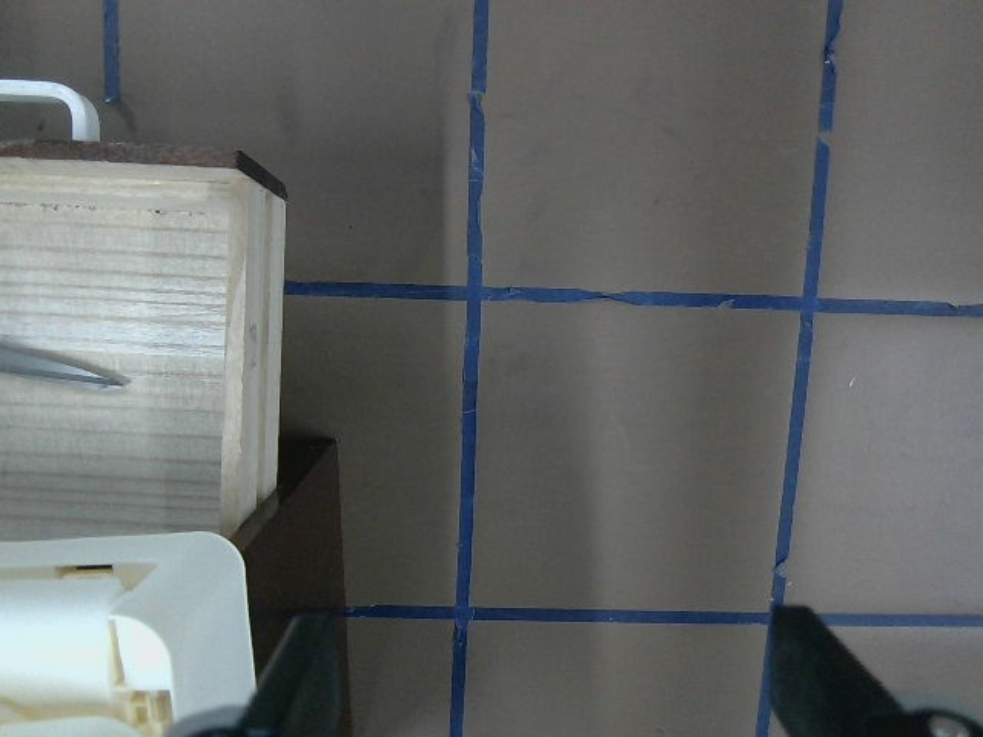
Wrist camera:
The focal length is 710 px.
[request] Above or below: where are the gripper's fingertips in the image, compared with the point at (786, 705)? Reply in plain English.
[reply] In the image, the gripper's fingertips are above the point at (786, 705).
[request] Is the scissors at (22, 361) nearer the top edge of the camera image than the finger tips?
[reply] Yes.
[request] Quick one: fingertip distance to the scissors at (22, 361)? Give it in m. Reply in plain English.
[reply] Straight-line range from the fingertips to the scissors at (22, 361): 0.352 metres.
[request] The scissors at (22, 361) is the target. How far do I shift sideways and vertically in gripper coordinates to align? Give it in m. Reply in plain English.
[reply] The sideways and vertical offset from the gripper's axis to the scissors at (22, 361) is 0.266 metres to the left and 0.037 metres up.
